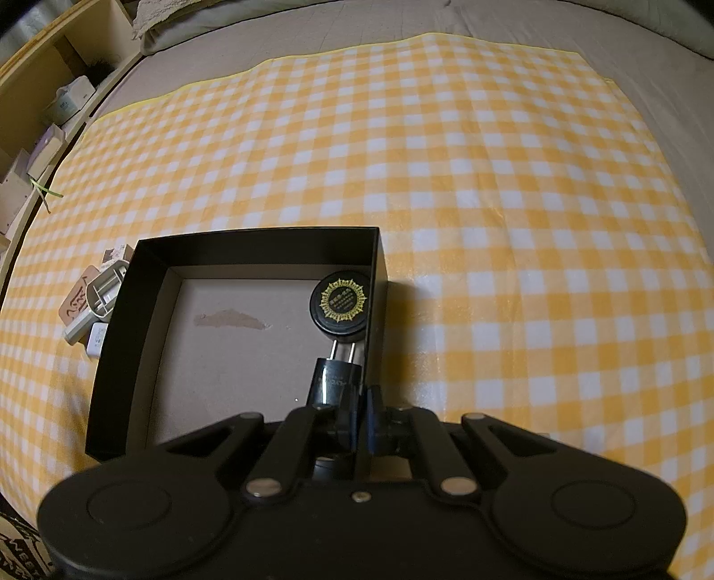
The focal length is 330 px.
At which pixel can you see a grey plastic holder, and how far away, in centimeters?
[101,297], 27.6 centimeters

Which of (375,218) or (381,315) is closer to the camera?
(381,315)

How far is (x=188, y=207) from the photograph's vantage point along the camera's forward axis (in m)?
0.34

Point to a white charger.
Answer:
[96, 339]

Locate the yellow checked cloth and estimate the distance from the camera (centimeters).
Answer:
[446, 179], 28.2 centimeters

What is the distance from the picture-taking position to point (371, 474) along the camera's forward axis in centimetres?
18.9

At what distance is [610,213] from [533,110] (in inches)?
6.18

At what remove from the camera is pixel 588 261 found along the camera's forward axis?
0.762 ft

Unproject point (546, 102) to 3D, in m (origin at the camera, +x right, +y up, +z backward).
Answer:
(0.229, 0.262, -0.303)

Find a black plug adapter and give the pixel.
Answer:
(335, 379)

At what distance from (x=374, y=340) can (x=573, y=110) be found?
1.256 feet

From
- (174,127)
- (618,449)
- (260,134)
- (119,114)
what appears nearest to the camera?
(618,449)

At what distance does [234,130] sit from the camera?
372 millimetres

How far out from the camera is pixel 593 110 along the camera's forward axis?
0.29 metres

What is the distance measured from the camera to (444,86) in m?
0.33

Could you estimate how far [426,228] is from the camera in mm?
267

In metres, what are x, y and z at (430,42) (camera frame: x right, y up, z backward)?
(0.103, 0.396, -0.359)

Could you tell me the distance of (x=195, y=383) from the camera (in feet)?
0.82

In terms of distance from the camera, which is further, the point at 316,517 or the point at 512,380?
the point at 512,380

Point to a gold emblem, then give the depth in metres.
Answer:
(342, 306), 0.223 metres

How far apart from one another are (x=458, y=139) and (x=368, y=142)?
0.09 meters

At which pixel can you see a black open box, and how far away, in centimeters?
(147, 312), 23.9 centimeters

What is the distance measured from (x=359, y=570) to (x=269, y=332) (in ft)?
0.75
